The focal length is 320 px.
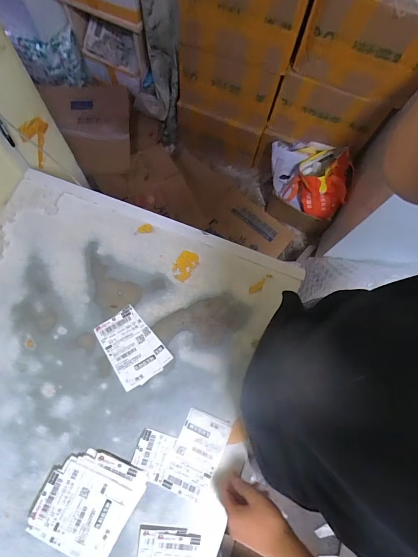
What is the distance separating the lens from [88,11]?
126.8cm

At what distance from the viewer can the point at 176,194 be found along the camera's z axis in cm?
147.3

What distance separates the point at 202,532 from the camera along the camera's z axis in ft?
1.672

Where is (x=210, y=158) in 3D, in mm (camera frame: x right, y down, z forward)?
(4, -557, 1523)

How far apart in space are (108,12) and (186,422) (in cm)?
146.2

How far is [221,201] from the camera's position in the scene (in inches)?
59.64

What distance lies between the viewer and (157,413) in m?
0.558

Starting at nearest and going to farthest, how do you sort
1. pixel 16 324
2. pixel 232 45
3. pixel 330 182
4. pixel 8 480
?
1. pixel 8 480
2. pixel 16 324
3. pixel 232 45
4. pixel 330 182

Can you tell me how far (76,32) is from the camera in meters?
1.395

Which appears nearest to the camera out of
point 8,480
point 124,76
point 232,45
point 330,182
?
point 8,480

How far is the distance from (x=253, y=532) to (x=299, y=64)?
121.3cm

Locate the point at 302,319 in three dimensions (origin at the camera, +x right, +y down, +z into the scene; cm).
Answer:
(13.6, 6.1, 47.5)

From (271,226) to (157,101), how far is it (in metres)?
0.742

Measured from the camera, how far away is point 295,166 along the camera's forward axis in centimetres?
131.6

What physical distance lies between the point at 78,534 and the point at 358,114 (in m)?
1.344

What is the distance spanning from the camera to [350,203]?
1.220 m

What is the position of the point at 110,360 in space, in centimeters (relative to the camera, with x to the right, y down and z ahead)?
(-17.7, 14.9, 57.6)

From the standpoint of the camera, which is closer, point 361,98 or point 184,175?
point 361,98

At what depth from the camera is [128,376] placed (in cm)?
56.8

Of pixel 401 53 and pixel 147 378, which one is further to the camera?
pixel 401 53

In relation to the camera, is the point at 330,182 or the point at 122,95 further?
the point at 122,95

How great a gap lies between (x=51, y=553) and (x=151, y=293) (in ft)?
1.443

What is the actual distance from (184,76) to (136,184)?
0.458 metres
